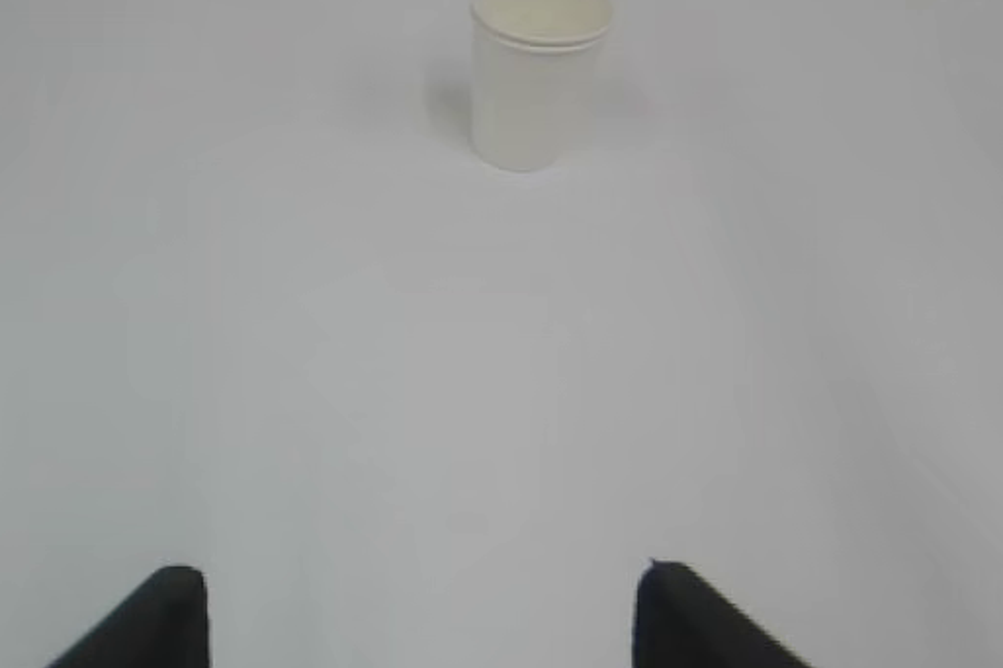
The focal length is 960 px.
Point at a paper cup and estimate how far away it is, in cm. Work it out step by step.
Pixel: (542, 20)
Endpoints: (474, 70), (593, 70)
Size in the image = 593 - 474 = 119 px
Physical size ≈ 6.2 cm
Distance = focal length × physical size / size in the image = 960 × 6.2 / 119 = 50.0 cm
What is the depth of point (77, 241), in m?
0.491
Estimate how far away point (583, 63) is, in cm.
49.8
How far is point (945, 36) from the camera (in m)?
0.671
